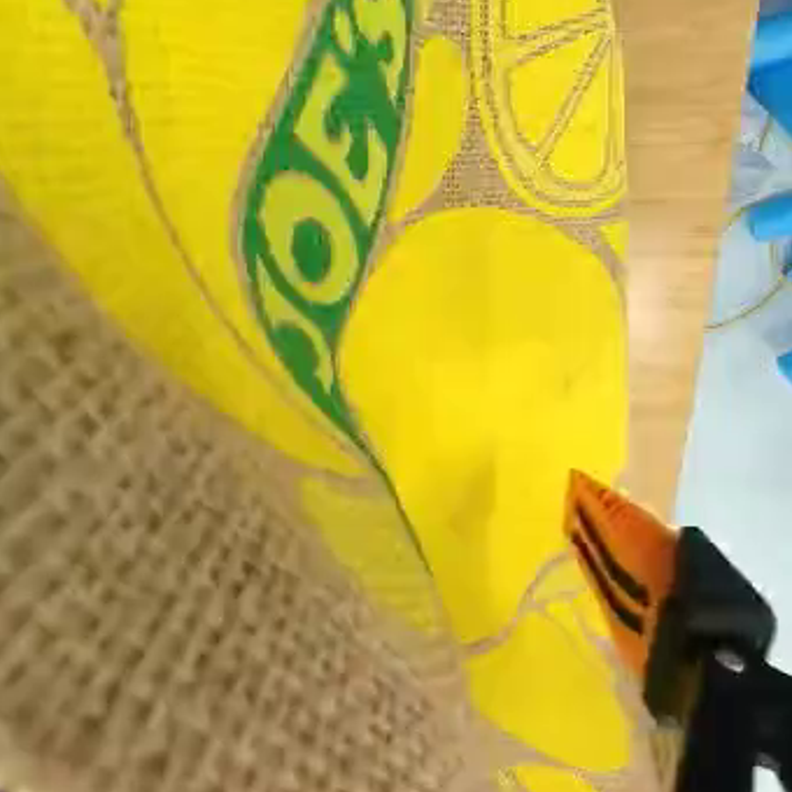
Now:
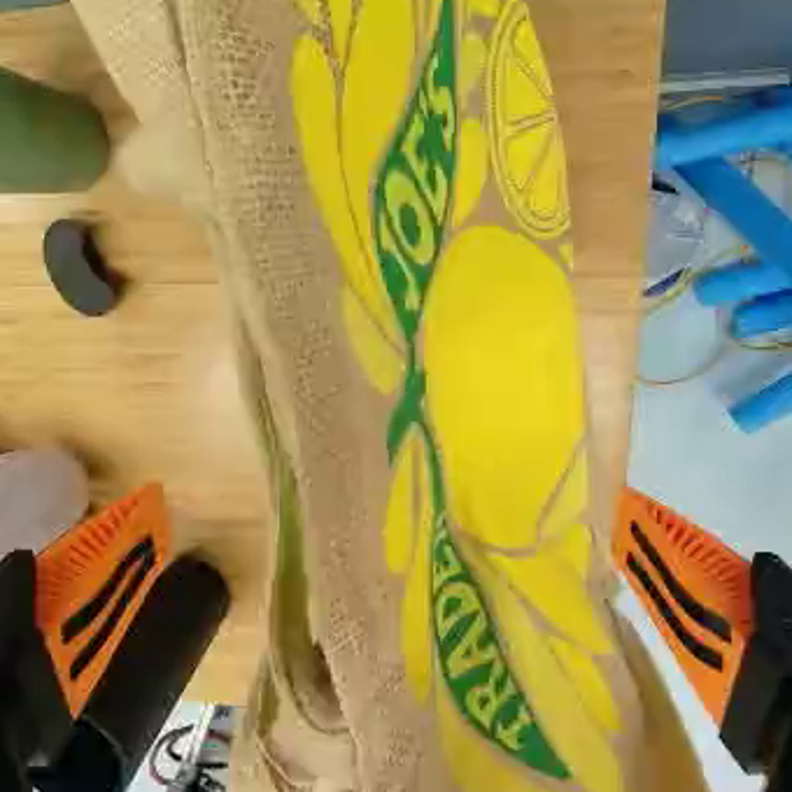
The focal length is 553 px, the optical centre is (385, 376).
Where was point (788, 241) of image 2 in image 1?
out of view
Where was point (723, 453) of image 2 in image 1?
[764, 407]
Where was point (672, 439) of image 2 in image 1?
[709, 390]
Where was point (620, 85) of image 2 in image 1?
out of view
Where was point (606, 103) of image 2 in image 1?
out of view
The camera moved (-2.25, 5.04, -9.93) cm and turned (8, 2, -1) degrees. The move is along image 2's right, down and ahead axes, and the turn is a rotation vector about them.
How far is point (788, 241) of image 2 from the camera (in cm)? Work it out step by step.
Same point in image 1: out of view, so can't triangulate
Estimated depth ≈ 75.9 cm
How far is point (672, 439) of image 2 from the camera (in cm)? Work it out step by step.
Same point in image 1: (709, 390)
Lens distortion: small
Corrected for the turn = (709, 390) rotated by (-8, -2, 1) degrees = (687, 473)
Shift in y = 473 - 439 = 34 px
Pixels from centre = 473 - 376 = 97 px
Depth = (focal length * move down - pixels from centre * move ahead) / shift = (553 * 5.04 - 97 * (-9.93)) / 34 = (2787.12 - (-963.21)) / 34 = 3750.33 / 34 = 110.3 cm
